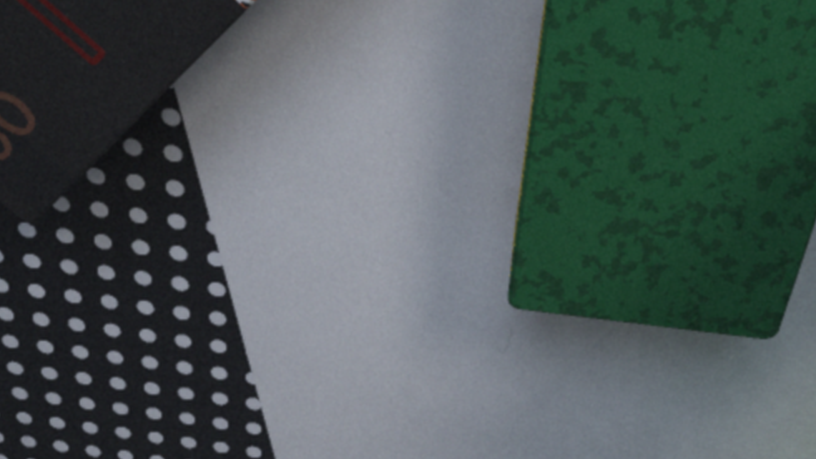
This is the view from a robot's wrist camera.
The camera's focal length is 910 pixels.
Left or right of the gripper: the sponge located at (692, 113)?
Right, judging by the image.
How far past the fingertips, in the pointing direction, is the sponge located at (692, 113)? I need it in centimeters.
Something like 11.6 centimetres.
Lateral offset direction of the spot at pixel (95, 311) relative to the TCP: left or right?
Pretty sure it's left.
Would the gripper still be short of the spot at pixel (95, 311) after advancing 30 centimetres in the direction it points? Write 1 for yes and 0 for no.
0
